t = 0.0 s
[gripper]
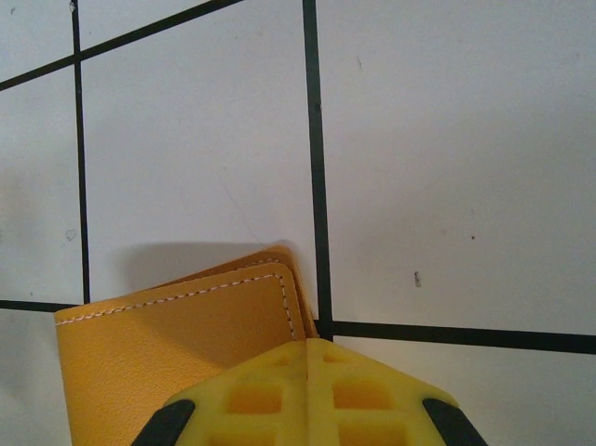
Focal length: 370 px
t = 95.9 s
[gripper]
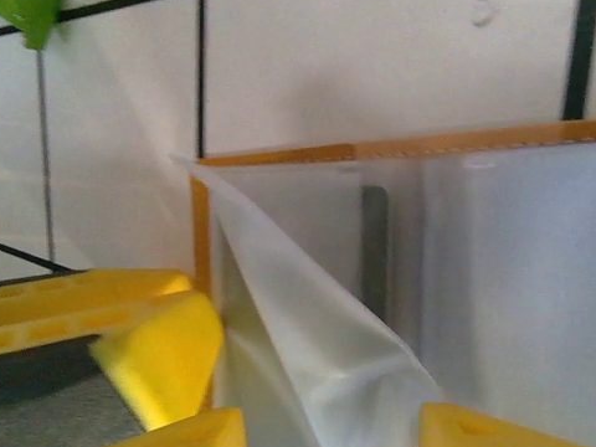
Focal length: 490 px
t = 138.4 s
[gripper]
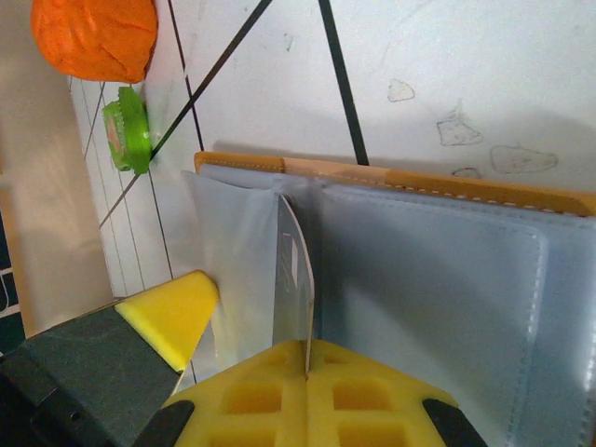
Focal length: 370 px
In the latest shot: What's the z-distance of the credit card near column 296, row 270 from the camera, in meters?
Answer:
The credit card near column 296, row 270 is at a depth of 0.114m.
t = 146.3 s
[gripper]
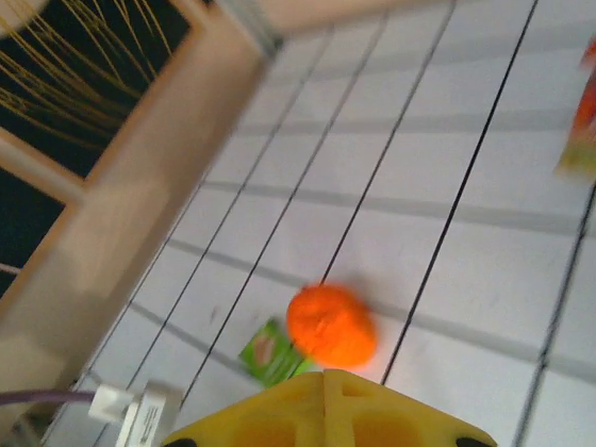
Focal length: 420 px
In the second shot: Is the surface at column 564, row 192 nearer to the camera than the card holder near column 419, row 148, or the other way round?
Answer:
Looking at the card holder near column 419, row 148 and the surface at column 564, row 192, what sits nearer the lens is the surface at column 564, row 192.
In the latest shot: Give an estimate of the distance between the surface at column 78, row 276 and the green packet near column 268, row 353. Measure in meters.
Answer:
As the crow flies, the surface at column 78, row 276 to the green packet near column 268, row 353 is 0.386m.
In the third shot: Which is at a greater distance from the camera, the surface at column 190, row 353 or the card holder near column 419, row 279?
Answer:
As for the surface at column 190, row 353 and the card holder near column 419, row 279, the farther away is the surface at column 190, row 353.
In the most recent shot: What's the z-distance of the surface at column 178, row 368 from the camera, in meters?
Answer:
The camera is separated from the surface at column 178, row 368 by 0.458m.
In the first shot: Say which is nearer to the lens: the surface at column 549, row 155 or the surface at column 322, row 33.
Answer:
Comparing the surface at column 549, row 155 with the surface at column 322, row 33, the nearer to the camera is the surface at column 549, row 155.
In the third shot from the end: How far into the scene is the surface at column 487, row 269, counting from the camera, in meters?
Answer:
Seen from the camera, the surface at column 487, row 269 lies at a depth of 0.090m.
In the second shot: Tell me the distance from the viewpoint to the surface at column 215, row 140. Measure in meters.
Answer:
From the lens, the surface at column 215, row 140 is about 0.144m away.
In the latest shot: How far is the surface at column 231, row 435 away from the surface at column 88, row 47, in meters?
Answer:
The distance separating the surface at column 231, row 435 and the surface at column 88, row 47 is roughly 0.669m.
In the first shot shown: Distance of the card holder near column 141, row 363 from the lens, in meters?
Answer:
The card holder near column 141, row 363 is at a depth of 0.108m.
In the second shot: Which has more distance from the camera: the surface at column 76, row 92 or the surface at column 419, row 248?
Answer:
Comparing the surface at column 419, row 248 with the surface at column 76, row 92, the object at greater depth is the surface at column 76, row 92.
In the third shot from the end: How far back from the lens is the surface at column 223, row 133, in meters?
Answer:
In camera coordinates, the surface at column 223, row 133 has a depth of 0.142m.
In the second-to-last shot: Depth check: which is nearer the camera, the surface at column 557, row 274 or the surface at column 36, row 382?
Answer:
From the camera's viewpoint, the closer of the surface at column 557, row 274 and the surface at column 36, row 382 is the surface at column 557, row 274.
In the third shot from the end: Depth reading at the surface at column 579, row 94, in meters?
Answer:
The camera sees the surface at column 579, row 94 at a depth of 0.084m.
